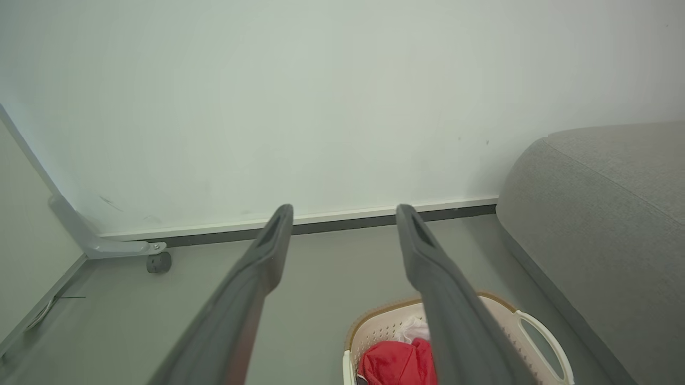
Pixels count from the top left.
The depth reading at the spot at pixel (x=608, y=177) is sixteen inches.
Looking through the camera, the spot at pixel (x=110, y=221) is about twenty-seven inches away.
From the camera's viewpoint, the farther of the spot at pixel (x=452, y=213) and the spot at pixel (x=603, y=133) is the spot at pixel (x=452, y=213).
